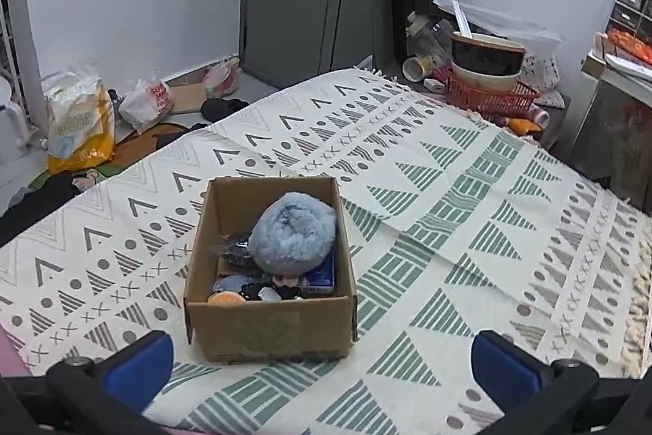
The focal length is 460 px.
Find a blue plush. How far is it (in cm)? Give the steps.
Pixel: (293, 235)
Endpoints: (272, 273), (315, 198)
Size in pixels = √((315 - 272)² + (273 - 198)²) = 86 px
Actual size ≈ 9.2 cm
Depth = focal length × actual size / size in pixels = 460 × 9.2 / 86 = 49.2 cm
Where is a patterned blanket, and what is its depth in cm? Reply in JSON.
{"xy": [470, 230], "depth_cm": 61.8}
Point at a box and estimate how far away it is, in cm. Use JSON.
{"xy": [314, 327], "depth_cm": 41.3}
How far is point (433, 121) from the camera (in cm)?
84.2
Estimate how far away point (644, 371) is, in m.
0.440
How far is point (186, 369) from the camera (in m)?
0.432
